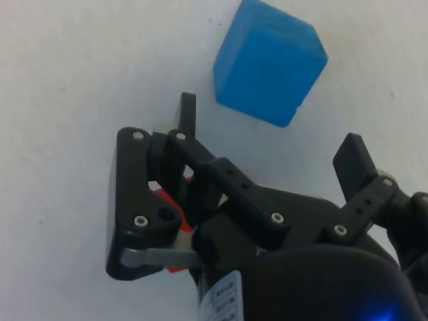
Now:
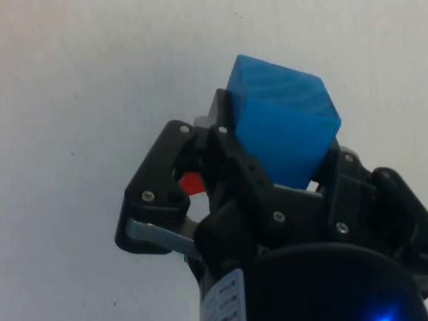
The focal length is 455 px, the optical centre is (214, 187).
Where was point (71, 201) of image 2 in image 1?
[57, 271]
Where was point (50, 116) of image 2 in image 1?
[1, 186]
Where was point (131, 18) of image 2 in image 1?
[64, 52]
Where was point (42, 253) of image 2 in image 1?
out of view
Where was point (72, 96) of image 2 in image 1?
[19, 160]
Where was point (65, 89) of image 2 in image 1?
[8, 152]
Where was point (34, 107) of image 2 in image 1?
out of view
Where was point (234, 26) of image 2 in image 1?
[211, 39]
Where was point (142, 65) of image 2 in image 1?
[96, 109]
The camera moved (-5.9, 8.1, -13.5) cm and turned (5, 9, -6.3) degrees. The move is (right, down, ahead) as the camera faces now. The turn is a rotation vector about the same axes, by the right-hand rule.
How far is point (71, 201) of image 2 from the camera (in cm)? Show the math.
Match in image 1: (57, 271)
Lens distortion: small
Corrected for the turn = (57, 271) rotated by (-5, -9, 6.3) degrees = (-44, 297)
Parallax in x = -44 - 71 = -115 px
Pixels from centre = -44 - 214 = -258 px
Depth = (focal length * move right - pixels from centre * move ahead) / parallax = (455 * (-5.9) - (-258) * (-13.5)) / (-115) = (-2684.5 - 3483) / (-115) = -6167.5 / (-115) = 53.6 cm
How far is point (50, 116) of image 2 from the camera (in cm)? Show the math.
Match in image 1: (1, 186)
Lens distortion: small
Corrected for the turn = (1, 186) rotated by (-5, -9, 6.3) degrees = (-95, 198)
Parallax in x = -95 - 50 = -145 px
Pixels from centre = -95 - 214 = -309 px
Depth = (focal length * move right - pixels from centre * move ahead) / parallax = (455 * (-5.9) - (-309) * (-13.5)) / (-145) = (-2684.5 - 4171.5) / (-145) = -6856 / (-145) = 47.3 cm
